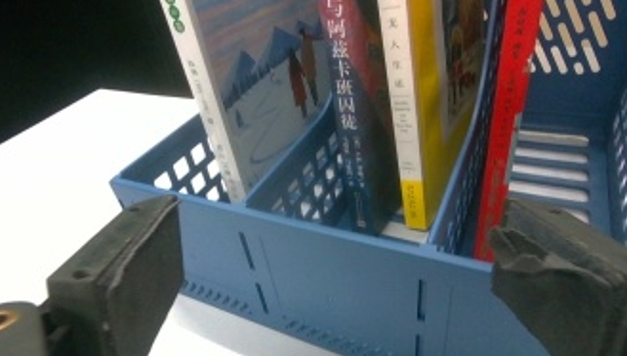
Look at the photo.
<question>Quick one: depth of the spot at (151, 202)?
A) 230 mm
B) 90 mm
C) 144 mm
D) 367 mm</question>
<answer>B)</answer>
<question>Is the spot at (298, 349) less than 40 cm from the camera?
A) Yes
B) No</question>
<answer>A)</answer>
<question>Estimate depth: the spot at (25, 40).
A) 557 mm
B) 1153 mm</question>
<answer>B)</answer>
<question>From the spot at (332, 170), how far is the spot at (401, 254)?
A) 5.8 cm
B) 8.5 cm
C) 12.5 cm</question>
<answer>C)</answer>
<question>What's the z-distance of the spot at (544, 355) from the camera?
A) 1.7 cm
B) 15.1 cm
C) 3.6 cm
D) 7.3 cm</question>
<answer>B)</answer>
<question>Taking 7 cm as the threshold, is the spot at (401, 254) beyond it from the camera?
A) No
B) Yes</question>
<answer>B)</answer>
